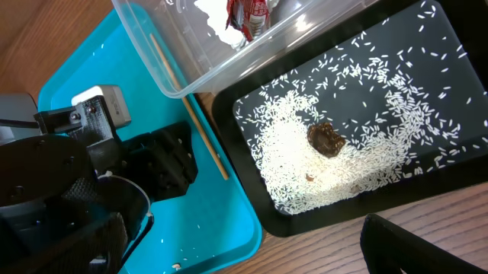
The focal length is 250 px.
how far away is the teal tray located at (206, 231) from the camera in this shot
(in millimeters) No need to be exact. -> 367 mm.
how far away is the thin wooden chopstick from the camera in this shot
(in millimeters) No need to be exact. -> 344 mm.
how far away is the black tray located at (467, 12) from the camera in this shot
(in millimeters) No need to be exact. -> 229 mm.
